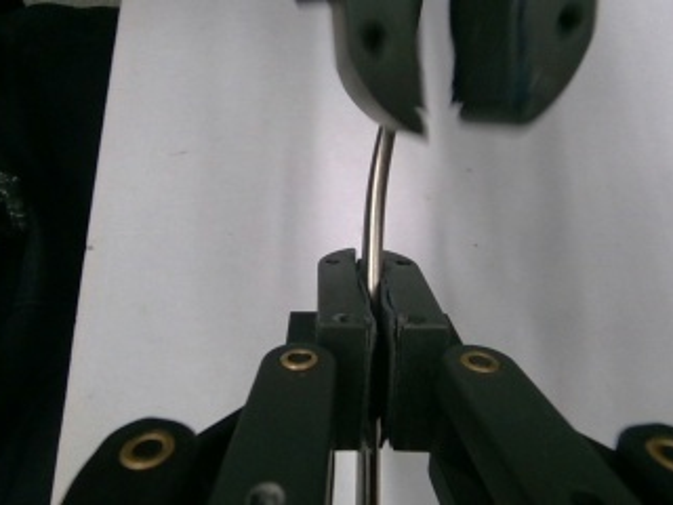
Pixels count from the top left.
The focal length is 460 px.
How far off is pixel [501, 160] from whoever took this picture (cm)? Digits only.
15.9
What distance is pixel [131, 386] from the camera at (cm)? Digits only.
13.8
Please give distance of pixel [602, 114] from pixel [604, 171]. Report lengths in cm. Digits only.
2.2
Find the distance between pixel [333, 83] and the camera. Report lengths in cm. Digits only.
17.0
